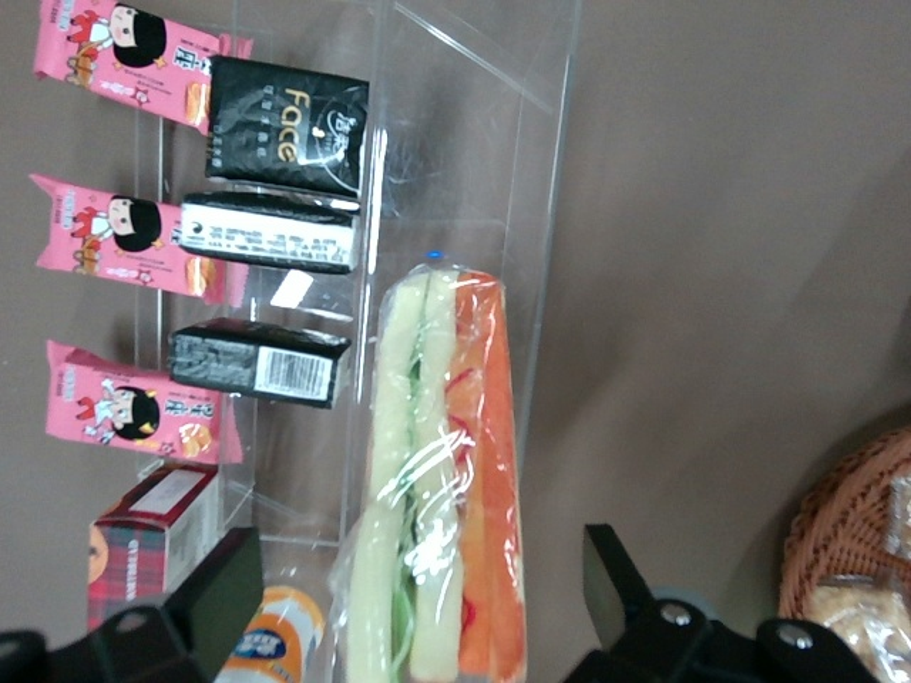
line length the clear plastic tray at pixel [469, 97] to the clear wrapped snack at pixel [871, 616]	43.4 cm
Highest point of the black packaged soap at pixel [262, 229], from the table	14.4 cm
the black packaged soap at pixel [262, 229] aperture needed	3.1 cm
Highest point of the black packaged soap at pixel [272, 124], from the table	12.2 cm
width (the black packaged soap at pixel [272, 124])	6.8 cm
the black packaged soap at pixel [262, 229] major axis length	7.2 cm
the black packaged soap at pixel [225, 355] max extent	7.4 cm
